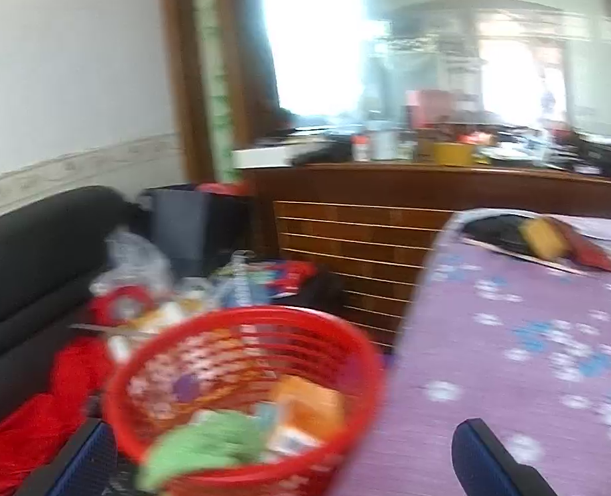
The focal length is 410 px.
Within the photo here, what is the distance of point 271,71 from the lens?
135.5 centimetres

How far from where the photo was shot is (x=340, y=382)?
33.9 cm

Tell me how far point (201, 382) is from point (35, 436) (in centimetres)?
62.2

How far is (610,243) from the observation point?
599mm

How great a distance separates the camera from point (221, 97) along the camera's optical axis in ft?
4.578

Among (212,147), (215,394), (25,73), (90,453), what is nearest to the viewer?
(90,453)

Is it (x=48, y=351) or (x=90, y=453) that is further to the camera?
(x=48, y=351)

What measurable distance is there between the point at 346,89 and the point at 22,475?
4.390ft

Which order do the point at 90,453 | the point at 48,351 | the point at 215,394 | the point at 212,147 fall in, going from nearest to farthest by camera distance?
the point at 90,453, the point at 215,394, the point at 48,351, the point at 212,147

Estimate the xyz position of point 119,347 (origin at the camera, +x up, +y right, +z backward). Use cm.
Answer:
(-20.8, -40.7, -80.4)

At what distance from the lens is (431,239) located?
101.3 cm

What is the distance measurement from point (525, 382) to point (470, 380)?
5.0 cm

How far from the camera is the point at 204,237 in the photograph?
1.127 m

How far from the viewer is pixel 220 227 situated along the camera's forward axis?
1.189 metres

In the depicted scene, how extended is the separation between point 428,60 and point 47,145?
1.218 meters

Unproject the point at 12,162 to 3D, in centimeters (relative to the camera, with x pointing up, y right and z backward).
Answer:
(30.4, -90.8, -102.4)

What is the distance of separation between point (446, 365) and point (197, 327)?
22.5 centimetres

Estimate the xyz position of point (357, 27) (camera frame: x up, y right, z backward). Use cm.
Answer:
(70.0, 16.9, -114.6)

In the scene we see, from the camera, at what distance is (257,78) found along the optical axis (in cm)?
129.5

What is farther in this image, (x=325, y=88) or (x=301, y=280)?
(x=325, y=88)

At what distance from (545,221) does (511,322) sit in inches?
9.65

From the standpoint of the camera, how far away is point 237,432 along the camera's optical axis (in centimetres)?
24.0

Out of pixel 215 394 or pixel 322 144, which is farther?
pixel 322 144
